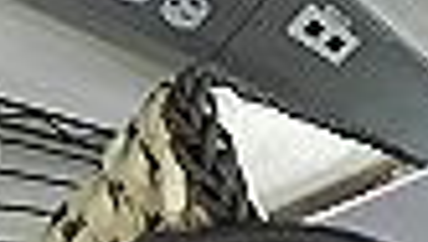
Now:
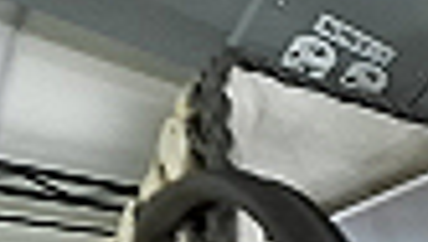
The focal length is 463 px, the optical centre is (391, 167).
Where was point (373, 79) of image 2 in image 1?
[197, 7]
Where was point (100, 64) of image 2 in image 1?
out of view
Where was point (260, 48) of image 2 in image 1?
out of view
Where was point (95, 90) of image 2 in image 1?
out of view
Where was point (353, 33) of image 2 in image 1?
out of view
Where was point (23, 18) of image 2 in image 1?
out of view
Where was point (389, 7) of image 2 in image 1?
out of view
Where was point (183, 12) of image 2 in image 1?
out of view
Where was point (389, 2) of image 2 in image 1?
out of view
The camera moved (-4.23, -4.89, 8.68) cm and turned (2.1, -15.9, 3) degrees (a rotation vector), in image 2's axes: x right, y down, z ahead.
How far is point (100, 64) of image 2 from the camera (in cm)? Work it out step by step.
Match in image 1: out of view, so can't triangulate
Estimated depth ≈ 30.3 cm
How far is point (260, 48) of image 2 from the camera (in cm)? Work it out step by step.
Match in image 1: out of view, so can't triangulate
Estimated depth ≈ 28.0 cm
